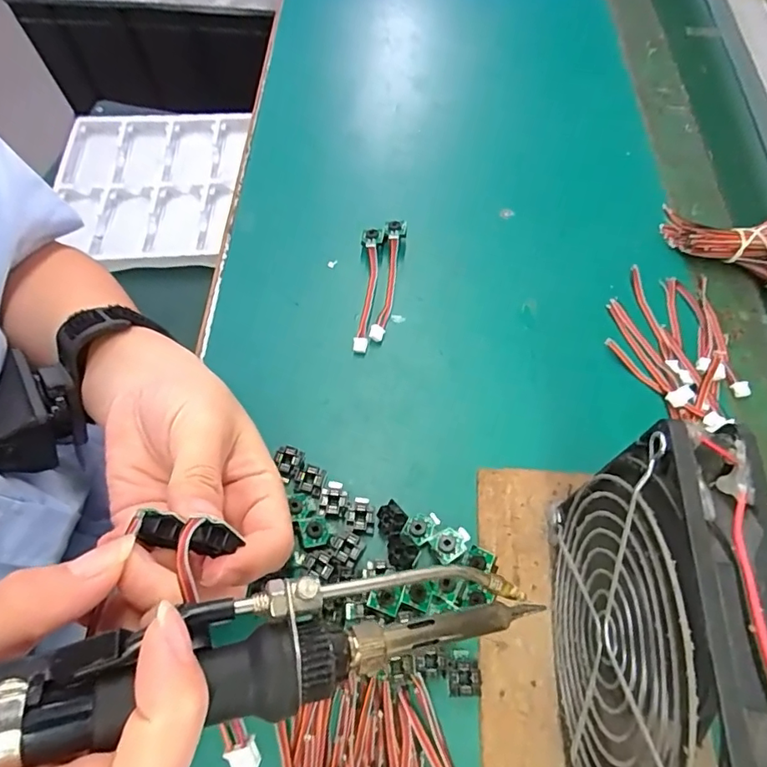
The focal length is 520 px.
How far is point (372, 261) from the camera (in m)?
0.32
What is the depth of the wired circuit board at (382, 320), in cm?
32.4
